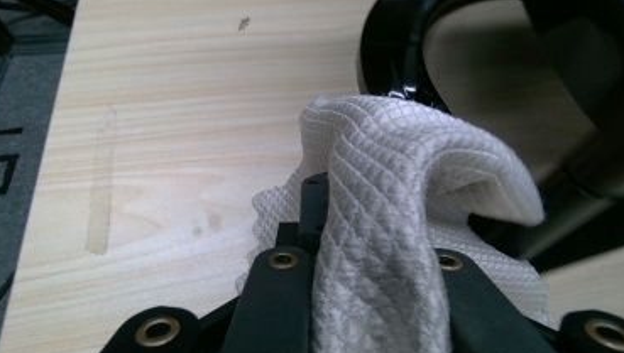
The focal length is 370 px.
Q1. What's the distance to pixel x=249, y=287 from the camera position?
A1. 6.9 cm.

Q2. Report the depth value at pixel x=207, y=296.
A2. 15.2 cm.

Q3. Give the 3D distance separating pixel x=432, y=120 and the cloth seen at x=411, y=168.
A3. 1.8 cm.

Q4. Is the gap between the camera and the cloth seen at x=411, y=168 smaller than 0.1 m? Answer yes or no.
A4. Yes.

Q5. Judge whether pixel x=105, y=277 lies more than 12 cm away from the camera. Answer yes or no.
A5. Yes.

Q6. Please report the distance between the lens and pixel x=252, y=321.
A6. 6.0 cm.

